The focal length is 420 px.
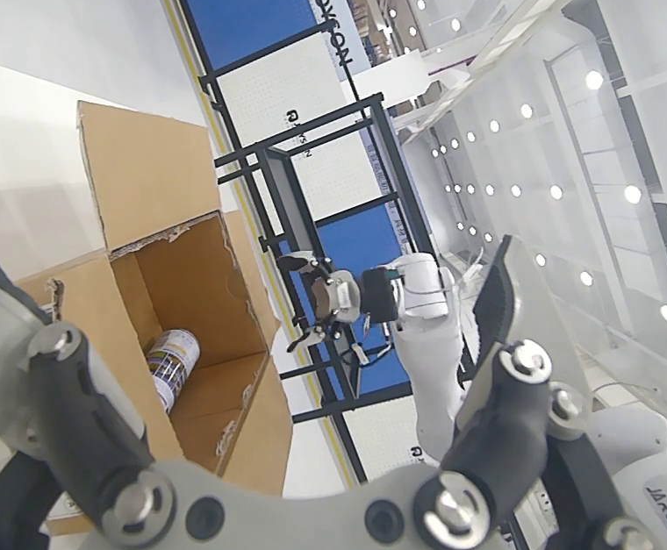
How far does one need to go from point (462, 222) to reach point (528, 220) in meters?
0.951

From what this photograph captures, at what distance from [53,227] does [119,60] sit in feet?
6.685

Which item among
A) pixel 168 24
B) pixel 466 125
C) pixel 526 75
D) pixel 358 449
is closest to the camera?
pixel 168 24

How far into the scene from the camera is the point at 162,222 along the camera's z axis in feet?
1.369

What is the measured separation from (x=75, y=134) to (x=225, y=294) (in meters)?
0.322

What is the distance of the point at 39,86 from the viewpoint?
1.648 ft

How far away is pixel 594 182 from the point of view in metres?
5.166

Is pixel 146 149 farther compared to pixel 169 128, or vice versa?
pixel 169 128

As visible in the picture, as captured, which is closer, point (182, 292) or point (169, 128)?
point (169, 128)

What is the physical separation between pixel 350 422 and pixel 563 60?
15.291 feet

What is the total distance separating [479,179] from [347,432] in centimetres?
444.1

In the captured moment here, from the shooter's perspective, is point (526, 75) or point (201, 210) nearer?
point (201, 210)

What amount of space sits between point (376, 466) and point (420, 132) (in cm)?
464.6

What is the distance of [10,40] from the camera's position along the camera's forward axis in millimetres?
1273

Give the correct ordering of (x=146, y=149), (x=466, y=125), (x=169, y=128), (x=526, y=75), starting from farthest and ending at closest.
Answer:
1. (x=466, y=125)
2. (x=526, y=75)
3. (x=169, y=128)
4. (x=146, y=149)

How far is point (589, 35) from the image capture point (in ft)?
14.491

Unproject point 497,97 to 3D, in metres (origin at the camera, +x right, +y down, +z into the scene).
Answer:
(2.315, -2.484, 5.813)

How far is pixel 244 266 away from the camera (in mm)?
650

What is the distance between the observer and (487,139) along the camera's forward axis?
6214 millimetres

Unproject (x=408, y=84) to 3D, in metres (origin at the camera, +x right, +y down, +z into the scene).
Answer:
(0.904, -2.257, 4.844)

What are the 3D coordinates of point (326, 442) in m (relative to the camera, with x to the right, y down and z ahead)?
(-0.062, 1.276, 3.372)

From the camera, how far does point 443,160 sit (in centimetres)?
632.2

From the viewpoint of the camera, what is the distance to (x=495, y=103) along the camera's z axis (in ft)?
19.326
